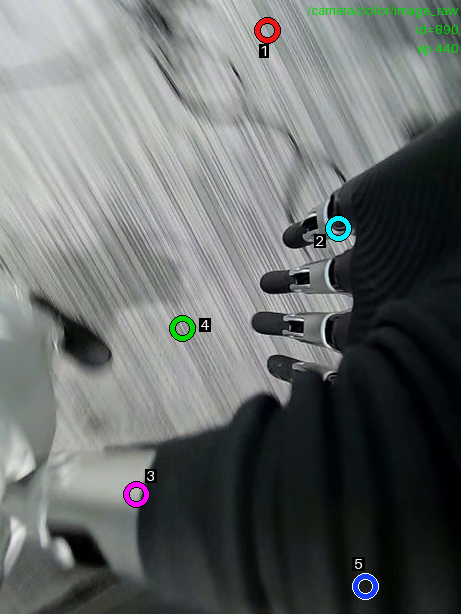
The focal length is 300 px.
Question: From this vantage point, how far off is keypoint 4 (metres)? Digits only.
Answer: 0.61

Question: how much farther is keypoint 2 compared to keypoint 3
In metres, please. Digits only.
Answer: 0.05

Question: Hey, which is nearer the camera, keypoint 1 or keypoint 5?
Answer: keypoint 5

